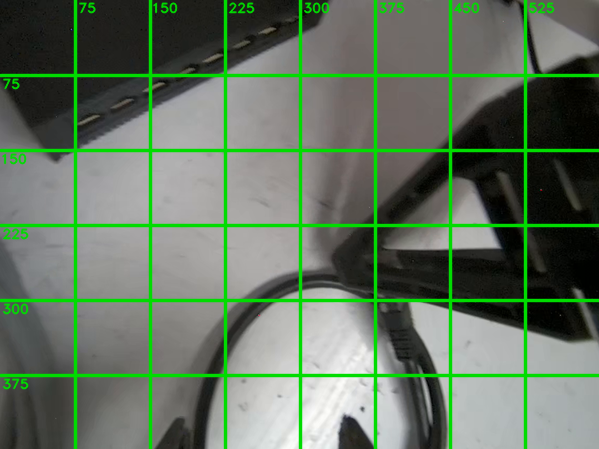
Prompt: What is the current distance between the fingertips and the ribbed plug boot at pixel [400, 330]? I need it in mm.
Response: 89

